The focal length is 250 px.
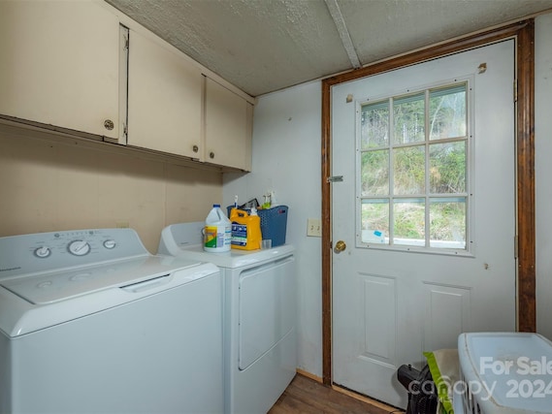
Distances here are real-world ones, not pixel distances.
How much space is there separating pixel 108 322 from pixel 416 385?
4.70ft

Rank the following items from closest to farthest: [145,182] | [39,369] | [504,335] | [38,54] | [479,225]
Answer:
[39,369] < [38,54] < [504,335] < [479,225] < [145,182]

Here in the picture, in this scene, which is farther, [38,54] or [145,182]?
[145,182]

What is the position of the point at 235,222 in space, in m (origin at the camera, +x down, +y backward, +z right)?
(0.10, -1.60, -0.27)

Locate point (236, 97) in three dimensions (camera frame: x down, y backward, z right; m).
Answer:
(-0.83, -1.86, -0.31)

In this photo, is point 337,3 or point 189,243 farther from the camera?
point 189,243

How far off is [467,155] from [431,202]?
30 cm

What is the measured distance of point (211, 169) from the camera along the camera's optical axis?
80.0 inches

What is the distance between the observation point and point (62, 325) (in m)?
0.66

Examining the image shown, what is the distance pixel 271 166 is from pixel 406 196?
977 millimetres

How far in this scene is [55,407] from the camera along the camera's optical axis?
25.2 inches

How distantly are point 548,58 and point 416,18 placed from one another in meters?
0.63

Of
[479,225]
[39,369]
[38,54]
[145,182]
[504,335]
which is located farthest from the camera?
[145,182]

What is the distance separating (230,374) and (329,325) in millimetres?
764

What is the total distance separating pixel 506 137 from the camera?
126cm

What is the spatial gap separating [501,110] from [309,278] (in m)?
1.44

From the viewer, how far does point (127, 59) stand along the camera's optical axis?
118 centimetres

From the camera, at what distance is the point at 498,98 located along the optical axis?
1278mm

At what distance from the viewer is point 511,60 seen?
1.26 meters

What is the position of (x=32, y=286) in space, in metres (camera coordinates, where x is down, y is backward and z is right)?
(0.27, -0.81, -0.83)

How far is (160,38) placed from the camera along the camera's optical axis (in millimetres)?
1320

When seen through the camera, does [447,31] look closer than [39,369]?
No

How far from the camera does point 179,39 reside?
53.0 inches
